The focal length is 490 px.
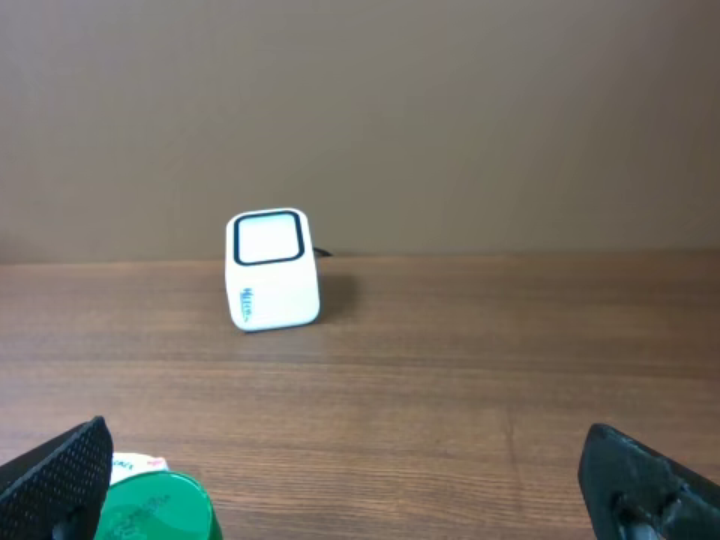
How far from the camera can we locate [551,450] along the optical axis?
1.082 feet

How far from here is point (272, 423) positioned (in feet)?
1.210

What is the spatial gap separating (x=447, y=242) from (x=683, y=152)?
0.274 m

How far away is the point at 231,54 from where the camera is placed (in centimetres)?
53.4

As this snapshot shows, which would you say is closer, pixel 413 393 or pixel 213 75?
pixel 413 393

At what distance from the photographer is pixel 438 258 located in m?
0.612

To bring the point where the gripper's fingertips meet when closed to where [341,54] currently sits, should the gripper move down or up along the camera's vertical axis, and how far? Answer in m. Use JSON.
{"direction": "up", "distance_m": 0.267}

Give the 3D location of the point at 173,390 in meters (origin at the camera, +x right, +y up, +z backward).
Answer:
(-0.160, -0.104, -0.412)

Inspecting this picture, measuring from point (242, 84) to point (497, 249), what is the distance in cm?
36.5

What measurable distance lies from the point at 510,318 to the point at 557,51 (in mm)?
279

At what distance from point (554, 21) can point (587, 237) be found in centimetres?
25.1

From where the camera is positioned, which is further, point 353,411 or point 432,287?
point 432,287

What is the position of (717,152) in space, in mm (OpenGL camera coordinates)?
(390, 129, -537)

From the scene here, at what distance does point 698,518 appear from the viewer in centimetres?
6.6

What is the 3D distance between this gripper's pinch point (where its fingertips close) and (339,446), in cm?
26.5

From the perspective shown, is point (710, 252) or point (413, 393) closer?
point (413, 393)

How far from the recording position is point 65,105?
578 millimetres

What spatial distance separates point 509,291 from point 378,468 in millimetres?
272

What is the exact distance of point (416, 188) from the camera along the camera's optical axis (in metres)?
0.588

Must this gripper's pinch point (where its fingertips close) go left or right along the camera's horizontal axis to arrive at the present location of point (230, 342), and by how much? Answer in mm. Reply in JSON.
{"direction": "left", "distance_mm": 125}

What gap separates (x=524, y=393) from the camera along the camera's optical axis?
1.251 feet

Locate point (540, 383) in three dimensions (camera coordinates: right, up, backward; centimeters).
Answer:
(14.4, -9.0, -39.1)

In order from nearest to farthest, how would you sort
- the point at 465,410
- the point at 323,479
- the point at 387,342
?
the point at 323,479 → the point at 465,410 → the point at 387,342

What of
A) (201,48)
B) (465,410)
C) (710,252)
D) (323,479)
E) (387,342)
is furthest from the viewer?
(710,252)

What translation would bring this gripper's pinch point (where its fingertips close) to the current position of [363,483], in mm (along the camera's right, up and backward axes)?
(5, -104, -220)

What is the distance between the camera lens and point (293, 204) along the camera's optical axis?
2.012 feet

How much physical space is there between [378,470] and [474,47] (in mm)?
423
